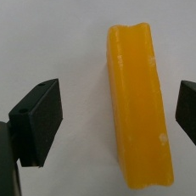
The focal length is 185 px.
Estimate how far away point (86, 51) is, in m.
0.192
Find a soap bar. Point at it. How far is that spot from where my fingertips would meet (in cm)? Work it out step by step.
Where the fingertips would meet: at (115, 88), depth ≈ 10.8 cm
Soap bar: at (138, 109), depth ≈ 11.7 cm
Forward = object depth - fingertip depth = 11.7 - 10.8 = 0.9 cm
Right of the fingertips ≈ 1.5 cm
Down from the fingertips ≈ 1.3 cm
Total distance = √(forward² + right² + down²) = √(0.9² + 1.5² + 1.3²) = 2.2 cm
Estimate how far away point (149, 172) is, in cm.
11.2
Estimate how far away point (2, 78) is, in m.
0.183
